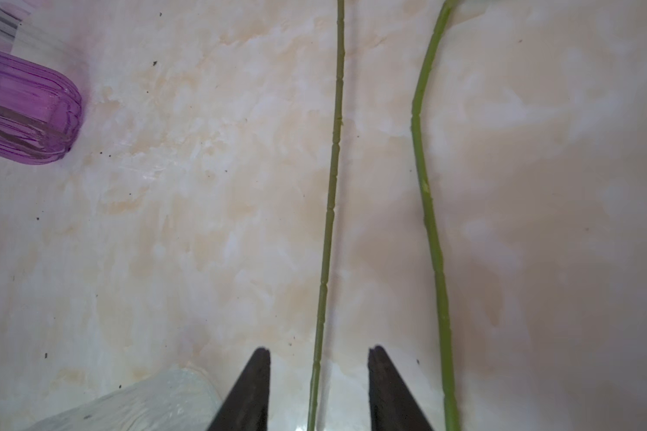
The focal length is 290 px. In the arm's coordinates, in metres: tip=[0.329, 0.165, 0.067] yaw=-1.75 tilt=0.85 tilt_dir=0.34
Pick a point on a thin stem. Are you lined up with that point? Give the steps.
Thin stem: pixel (335, 152)
Going straight down, the gripper lands at: (370, 333)
Error right in the image ≈ -0.015 m
Error up in the image ≈ 0.091 m
Image right, in the arm's axes = (cos(yaw), sin(yaw)) = (cos(-1.75), sin(-1.75)) = (-0.178, -0.984)
Image up, in the arm's axes = (-sin(yaw), cos(yaw)) = (0.984, -0.178)
Move = error right × image right + error up × image up = -0.015 × (-0.178, -0.984) + 0.091 × (0.984, -0.178) = (0.092, -0.001) m
New position = tip + move = (0.329, 0.165) + (0.092, -0.001) = (0.421, 0.164) m
Length of the move = √(0.092² + (-0.001)²) = 0.092 m
Lined up (within 0.02 m)? 0.092 ≥ 0.02, so no
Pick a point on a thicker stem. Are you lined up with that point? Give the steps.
Thicker stem: pixel (425, 180)
Going straight down, the gripper lands at: (370, 333)
Error right in the image ≈ 0.032 m
Error up in the image ≈ 0.068 m
Image right, in the arm's axes = (cos(yaw), sin(yaw)) = (cos(-1.75), sin(-1.75)) = (-0.178, -0.984)
Image up, in the arm's axes = (-sin(yaw), cos(yaw)) = (0.984, -0.178)
Move = error right × image right + error up × image up = 0.032 × (-0.178, -0.984) + 0.068 × (0.984, -0.178) = (0.061, -0.044) m
New position = tip + move = (0.329, 0.165) + (0.061, -0.044) = (0.390, 0.121) m
Length of the move = √(0.061² + (-0.044)²) = 0.075 m
Lined up (within 0.02 m)? 0.075 ≥ 0.02, so no
